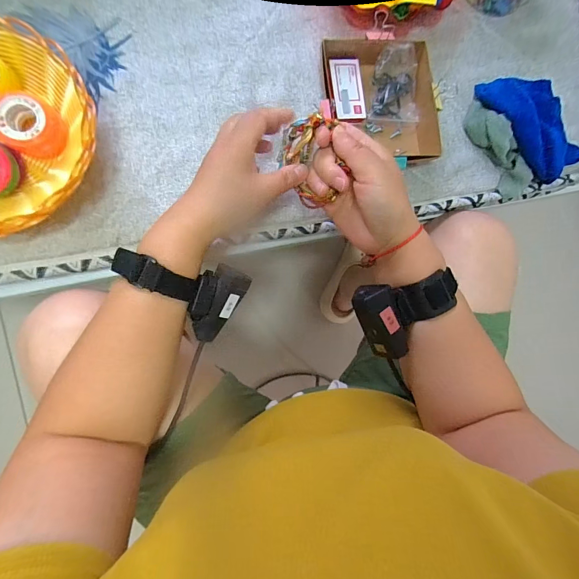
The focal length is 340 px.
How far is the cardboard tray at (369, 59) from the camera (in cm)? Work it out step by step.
Endpoints: (395, 40), (395, 155)
Actual size ≈ 13.8 cm
Apparent size = 155 - 40 = 115 px
Distance from the camera = focal length × actual size / apparent size = 340 × 13.8 / 115 = 40.8 cm
